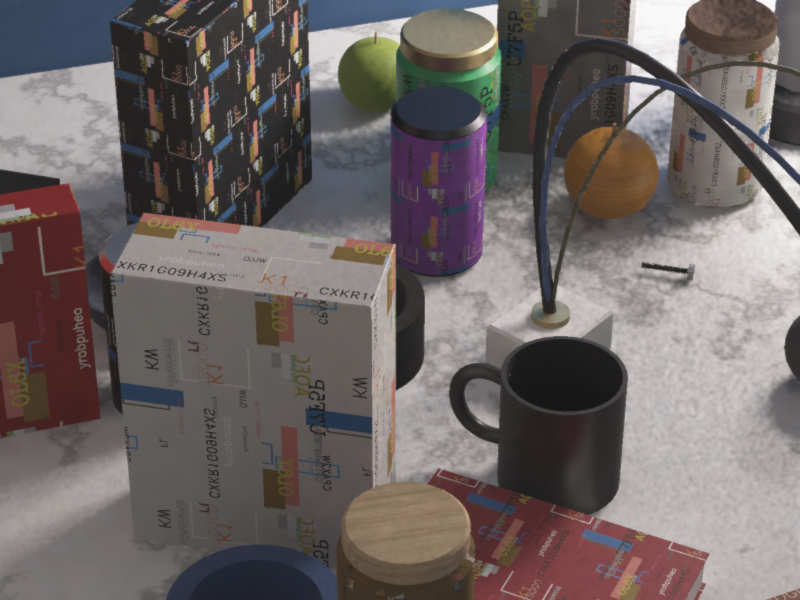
The point at (268, 555) has a depth from the camera of 129 centimeters.
Of the bolt at (671, 269) and the mug at (550, 440), the one farther from the camera is the bolt.
The picture puts the box at (253, 381) at a depth of 127 centimeters.
The estimated depth of the point at (428, 67) from the camera is 159 centimeters.
Of the point at (328, 163) and the point at (472, 377), the one in front from the camera's view is the point at (472, 377).
